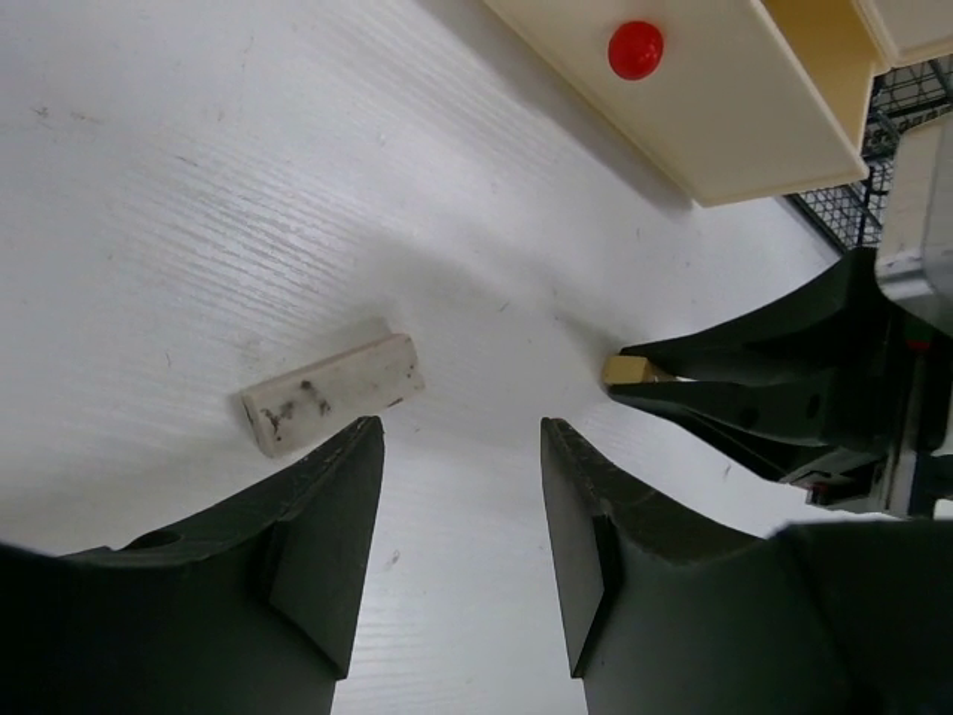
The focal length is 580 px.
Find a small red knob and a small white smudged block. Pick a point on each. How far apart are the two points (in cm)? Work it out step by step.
Small red knob: pixel (636, 45), depth ≈ 20.0 cm
Small white smudged block: pixel (300, 408), depth ≈ 16.7 cm
Offset across the image ≈ 16.3 cm
Depth offset = 20.0 − 16.7 = 3.3 cm
Straight-line distance = √(offset across the image² + depth offset²) = √(16.3² + 3.3²) = 16.6 cm
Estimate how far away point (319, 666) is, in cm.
9.4
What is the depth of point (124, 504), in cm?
14.9
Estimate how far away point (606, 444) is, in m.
0.27
